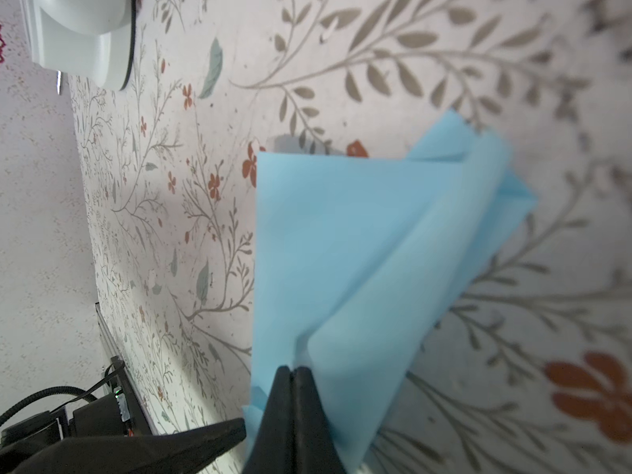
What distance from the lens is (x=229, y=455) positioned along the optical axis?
0.162 metres

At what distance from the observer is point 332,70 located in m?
0.074

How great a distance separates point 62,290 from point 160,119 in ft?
1.973

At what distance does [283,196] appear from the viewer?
0.303ft

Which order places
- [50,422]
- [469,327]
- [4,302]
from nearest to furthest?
[469,327] → [50,422] → [4,302]

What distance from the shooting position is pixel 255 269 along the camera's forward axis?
0.110m

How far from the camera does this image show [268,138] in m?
0.096

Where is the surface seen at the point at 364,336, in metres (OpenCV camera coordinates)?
(0.014, 0.027, 0.079)

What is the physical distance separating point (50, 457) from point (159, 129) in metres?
0.167

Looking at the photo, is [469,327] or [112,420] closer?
[469,327]

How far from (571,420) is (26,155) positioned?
0.740 m

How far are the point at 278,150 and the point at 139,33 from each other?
16.8 cm

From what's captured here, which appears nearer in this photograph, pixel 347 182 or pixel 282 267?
pixel 347 182

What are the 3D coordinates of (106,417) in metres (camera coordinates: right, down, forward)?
(-0.278, 0.224, 0.334)

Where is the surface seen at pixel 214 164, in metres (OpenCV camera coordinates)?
(-0.049, -0.033, 0.125)

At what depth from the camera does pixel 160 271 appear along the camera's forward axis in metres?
0.206

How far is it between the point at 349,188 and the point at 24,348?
772 mm

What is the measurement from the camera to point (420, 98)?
0.197ft

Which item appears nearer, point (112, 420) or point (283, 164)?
point (283, 164)

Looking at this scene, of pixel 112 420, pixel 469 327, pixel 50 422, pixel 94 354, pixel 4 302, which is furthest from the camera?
pixel 94 354

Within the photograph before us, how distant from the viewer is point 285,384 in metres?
0.082

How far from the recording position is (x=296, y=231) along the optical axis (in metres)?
0.091

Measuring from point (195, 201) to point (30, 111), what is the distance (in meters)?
0.596
